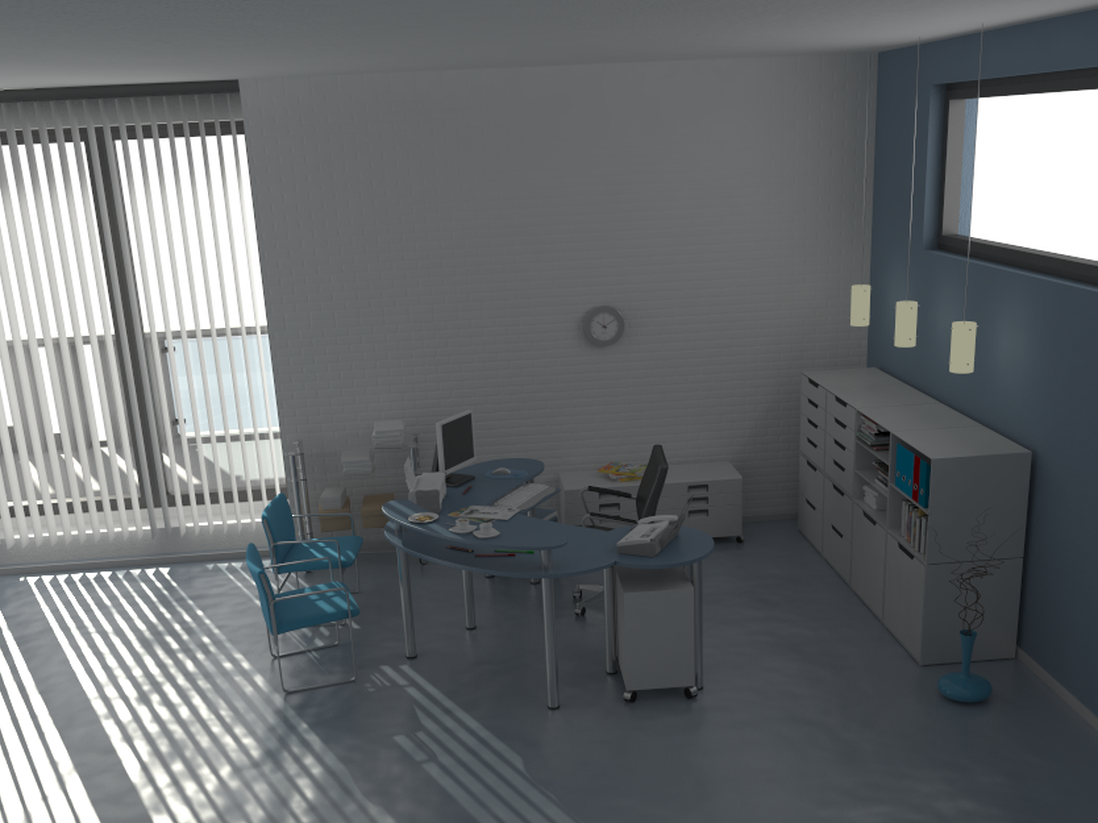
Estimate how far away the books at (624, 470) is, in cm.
815.0
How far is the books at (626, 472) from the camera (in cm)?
815.0
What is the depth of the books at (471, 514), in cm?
657.5
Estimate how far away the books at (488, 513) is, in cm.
658.9
